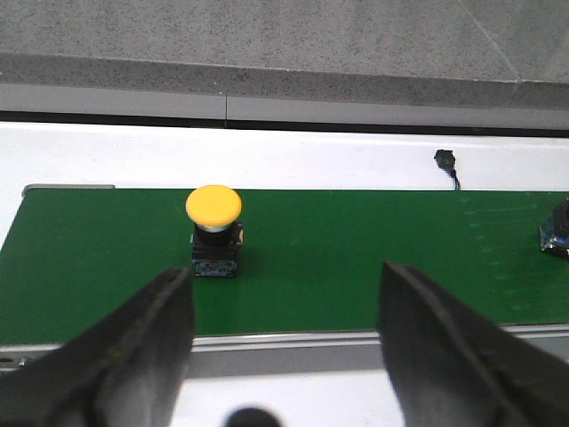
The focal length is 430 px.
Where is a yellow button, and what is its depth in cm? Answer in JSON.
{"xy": [212, 205], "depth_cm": 30.3}
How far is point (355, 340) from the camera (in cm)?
33.7
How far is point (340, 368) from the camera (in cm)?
38.0
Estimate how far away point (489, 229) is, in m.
0.413
